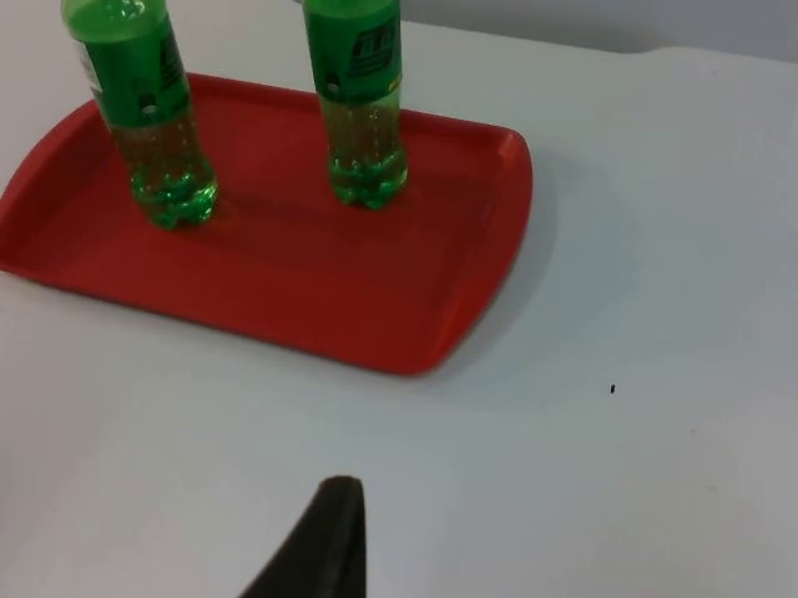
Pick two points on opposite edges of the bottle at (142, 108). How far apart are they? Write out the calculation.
Physical size ≈ 5.6 cm
Endpoints: (105, 119), (190, 95)
Apparent size = √((190 − 105)² + (119 − 95)²) = 88 px
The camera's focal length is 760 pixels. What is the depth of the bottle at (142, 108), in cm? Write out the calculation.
Depth = focal length × physical size ÷ apparent size = 760 × 5.6 ÷ 88 = 48.4 cm
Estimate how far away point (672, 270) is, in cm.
52.5
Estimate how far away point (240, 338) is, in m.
0.500
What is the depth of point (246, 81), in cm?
67.4
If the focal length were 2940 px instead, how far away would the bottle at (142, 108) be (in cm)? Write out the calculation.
Depth = focal length × physical size ÷ apparent size = 2940 × 5.6 ÷ 88 = 187.1 cm
